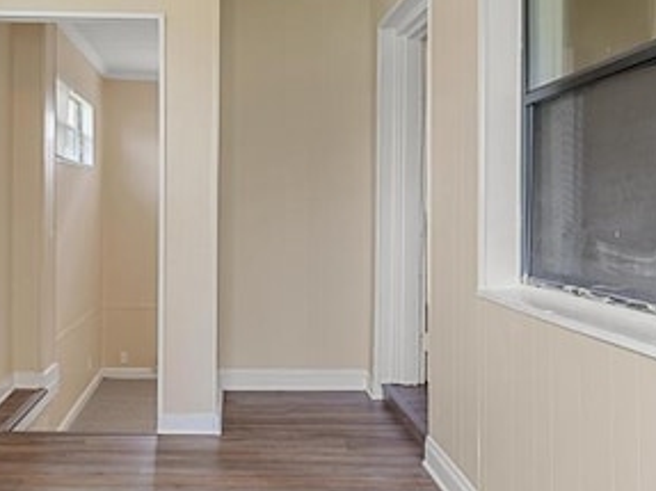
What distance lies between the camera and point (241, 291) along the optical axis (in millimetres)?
5020

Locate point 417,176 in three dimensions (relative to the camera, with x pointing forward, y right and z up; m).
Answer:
(4.75, 0.50, 0.39)

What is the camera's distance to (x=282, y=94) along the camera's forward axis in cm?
499

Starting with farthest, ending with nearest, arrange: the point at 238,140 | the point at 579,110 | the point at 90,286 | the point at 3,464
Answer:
the point at 90,286 → the point at 238,140 → the point at 3,464 → the point at 579,110

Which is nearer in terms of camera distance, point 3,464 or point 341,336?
point 3,464

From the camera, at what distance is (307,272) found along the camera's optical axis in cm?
504

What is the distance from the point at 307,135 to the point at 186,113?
1.13m

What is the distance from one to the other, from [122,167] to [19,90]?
288 centimetres

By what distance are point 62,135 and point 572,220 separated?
4.32 meters

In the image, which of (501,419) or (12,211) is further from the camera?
(12,211)

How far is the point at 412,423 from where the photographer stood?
13.0ft

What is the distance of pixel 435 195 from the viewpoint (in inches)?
140

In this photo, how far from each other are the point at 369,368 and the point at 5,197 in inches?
92.1

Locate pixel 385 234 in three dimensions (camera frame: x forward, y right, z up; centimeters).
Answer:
(480, 32, 7)

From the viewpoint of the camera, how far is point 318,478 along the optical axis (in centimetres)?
342

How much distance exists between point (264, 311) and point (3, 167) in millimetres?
1713

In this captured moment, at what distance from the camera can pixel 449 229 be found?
3.32 meters

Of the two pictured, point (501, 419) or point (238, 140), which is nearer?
point (501, 419)

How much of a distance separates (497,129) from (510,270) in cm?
47

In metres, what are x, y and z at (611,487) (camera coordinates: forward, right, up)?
(1.86, 0.62, -0.53)

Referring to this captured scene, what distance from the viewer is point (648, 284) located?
2008 millimetres

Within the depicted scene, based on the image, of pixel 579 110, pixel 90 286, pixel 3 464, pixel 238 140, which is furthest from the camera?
pixel 90 286

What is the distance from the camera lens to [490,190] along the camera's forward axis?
2797mm
